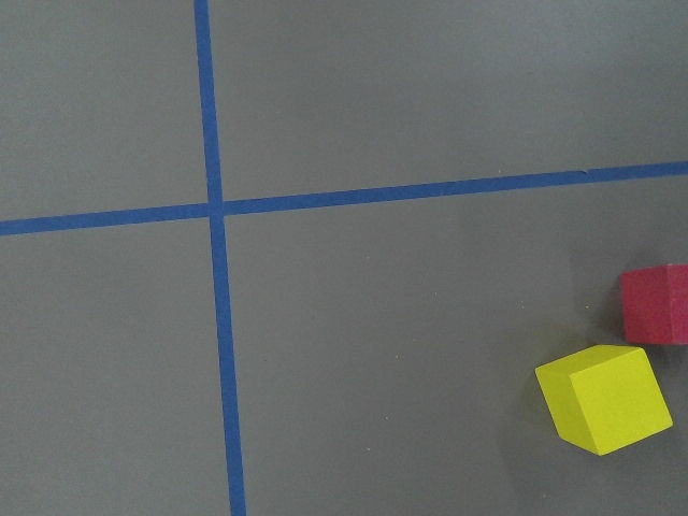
the yellow block at (603, 395) z-depth: 0.301 metres
breadth of the yellow block at (603, 395): 0.067 metres
estimated depth of the red block at (656, 290): 0.319 metres
